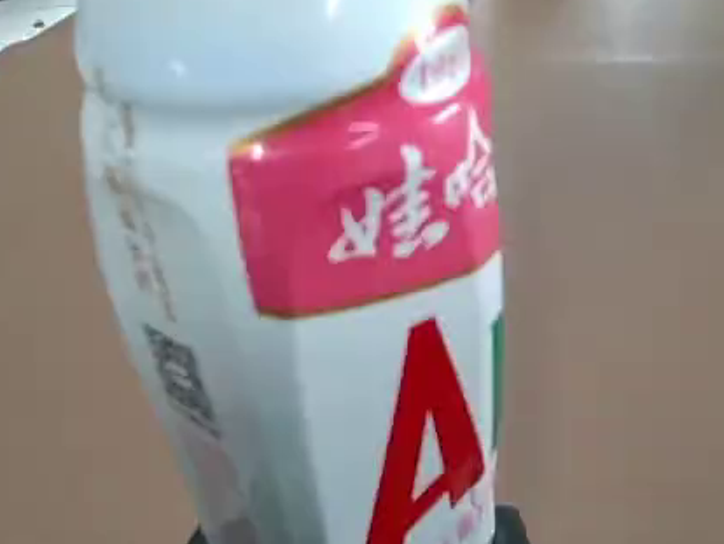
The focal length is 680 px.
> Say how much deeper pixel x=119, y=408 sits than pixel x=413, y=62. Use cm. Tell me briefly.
Seen from the camera, pixel x=119, y=408 lies further off than pixel x=413, y=62 by about 19 centimeters.
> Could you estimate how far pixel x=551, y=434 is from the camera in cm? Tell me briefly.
In camera coordinates, pixel x=551, y=434 has a depth of 23 centimeters.
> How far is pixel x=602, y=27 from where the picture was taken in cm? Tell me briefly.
From the lens, pixel x=602, y=27 is about 54 centimeters away.
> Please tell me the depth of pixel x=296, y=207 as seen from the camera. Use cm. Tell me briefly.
From the lens, pixel x=296, y=207 is about 7 centimeters away.
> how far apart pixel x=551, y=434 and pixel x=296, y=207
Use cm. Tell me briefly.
In the real scene, pixel x=551, y=434 and pixel x=296, y=207 are separated by 19 centimeters, point to point.
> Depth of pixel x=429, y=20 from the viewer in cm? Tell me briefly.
The range from the camera to pixel x=429, y=20 is 7 centimeters.
